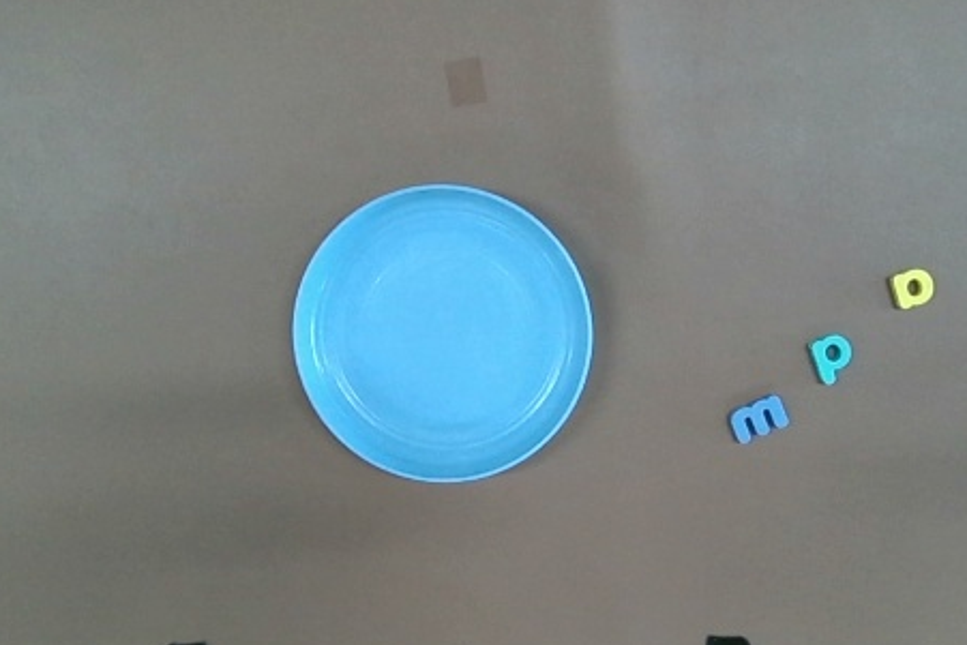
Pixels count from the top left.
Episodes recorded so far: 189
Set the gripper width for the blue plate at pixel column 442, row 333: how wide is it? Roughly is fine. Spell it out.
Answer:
Twenty centimetres.
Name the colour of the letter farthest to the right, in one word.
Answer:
Yellow
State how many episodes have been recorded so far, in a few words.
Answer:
189 episodes
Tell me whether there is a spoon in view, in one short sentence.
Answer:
No, there is no spoon in view.
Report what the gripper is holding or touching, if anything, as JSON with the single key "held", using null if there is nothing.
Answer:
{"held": null}
